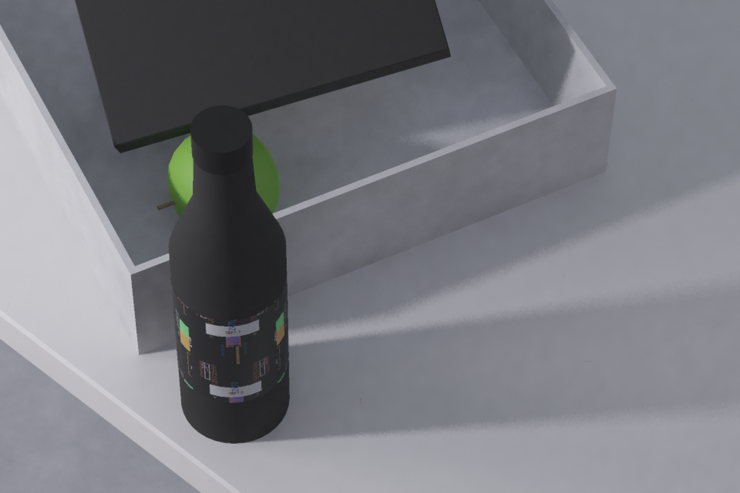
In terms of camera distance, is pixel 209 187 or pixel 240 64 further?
pixel 240 64

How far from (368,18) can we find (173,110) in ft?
0.398

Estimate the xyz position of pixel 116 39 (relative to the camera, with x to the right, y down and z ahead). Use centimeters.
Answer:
(-14.4, -11.7, 148.0)

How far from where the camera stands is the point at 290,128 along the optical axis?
1553mm

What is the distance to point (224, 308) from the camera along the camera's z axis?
1321 millimetres

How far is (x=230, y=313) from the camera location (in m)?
1.324

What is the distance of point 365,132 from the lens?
155.2 centimetres

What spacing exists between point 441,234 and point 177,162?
0.525 feet

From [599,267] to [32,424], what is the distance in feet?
3.312

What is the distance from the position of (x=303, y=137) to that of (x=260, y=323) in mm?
234

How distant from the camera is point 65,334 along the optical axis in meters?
1.463

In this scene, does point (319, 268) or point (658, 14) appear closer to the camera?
point (319, 268)

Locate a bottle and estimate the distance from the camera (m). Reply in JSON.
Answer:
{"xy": [229, 289], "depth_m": 1.309}

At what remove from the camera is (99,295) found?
1480 mm

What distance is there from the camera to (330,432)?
142.5 centimetres

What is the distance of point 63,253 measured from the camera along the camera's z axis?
4.914 ft

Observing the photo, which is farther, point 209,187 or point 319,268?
point 319,268

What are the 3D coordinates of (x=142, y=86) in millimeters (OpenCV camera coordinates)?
(-128, -90, 1475)
